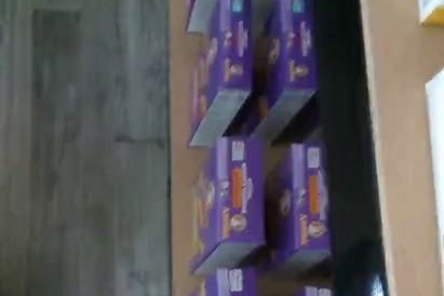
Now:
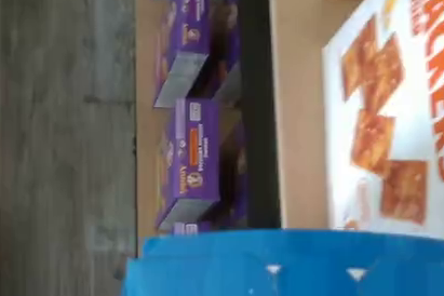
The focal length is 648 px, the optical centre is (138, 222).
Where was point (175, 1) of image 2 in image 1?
[216, 36]
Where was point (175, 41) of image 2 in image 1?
[216, 77]
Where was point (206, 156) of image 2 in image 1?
[250, 197]
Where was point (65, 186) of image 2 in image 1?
[97, 228]
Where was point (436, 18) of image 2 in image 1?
out of view
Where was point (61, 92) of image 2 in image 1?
[92, 131]
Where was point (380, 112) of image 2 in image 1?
out of view
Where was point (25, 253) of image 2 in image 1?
out of view
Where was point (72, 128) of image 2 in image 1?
[105, 167]
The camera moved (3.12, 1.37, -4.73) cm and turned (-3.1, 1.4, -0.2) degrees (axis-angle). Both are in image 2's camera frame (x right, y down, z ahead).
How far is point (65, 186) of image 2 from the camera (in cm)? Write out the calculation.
Match in image 1: (97, 228)
Lens distortion: small
With the camera's turn undone = (97, 228) rotated by (3.1, -1.4, 0.2) degrees = (81, 193)
Disparity in x = 81 - 65 = 16 px
Pixels from centre = 81 - 138 = -57 px
Depth = (focal length * move right - pixels from centre * move ahead) / disparity = (648 * 3.12 - (-57) * (-4.73)) / 16 = (2021.76 - 269.61) / 16 = 1752.15 / 16 = 109.5 cm
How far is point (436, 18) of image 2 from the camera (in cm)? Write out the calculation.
Match in image 1: out of view, so can't triangulate
Estimated depth: about 25.9 cm
